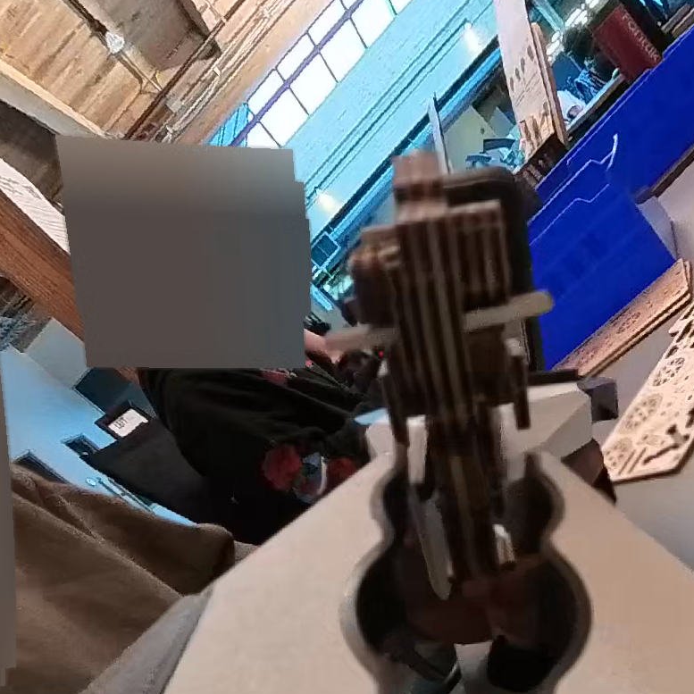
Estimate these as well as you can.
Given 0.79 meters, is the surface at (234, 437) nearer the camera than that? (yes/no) No.
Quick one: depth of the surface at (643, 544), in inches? The surface at (643, 544) sits about 3.7 inches away.
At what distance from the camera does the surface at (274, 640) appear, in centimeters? Maybe 8.3 centimeters.
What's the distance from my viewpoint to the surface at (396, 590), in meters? Roughly 0.103 meters from the viewpoint.
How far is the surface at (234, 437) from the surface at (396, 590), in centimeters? About 122.6 centimeters.
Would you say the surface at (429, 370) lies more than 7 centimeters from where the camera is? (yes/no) Yes.
